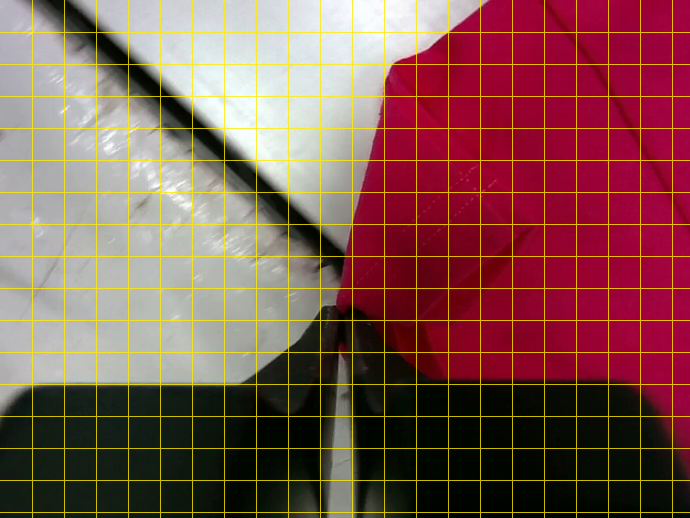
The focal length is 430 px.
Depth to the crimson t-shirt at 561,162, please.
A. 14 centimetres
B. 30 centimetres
A
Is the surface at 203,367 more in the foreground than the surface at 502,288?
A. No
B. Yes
A
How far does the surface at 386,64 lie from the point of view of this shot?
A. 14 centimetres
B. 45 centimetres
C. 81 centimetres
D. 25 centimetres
A
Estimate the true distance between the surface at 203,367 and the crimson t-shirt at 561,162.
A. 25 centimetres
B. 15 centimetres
B
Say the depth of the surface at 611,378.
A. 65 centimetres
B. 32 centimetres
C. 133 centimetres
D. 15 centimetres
D
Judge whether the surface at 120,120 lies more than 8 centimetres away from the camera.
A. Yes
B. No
A
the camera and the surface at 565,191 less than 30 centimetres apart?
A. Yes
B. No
A
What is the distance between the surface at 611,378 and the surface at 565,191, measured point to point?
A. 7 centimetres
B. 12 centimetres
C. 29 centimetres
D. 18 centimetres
A
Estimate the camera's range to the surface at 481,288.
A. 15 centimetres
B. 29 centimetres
A
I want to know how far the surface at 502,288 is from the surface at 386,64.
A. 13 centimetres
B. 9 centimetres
B
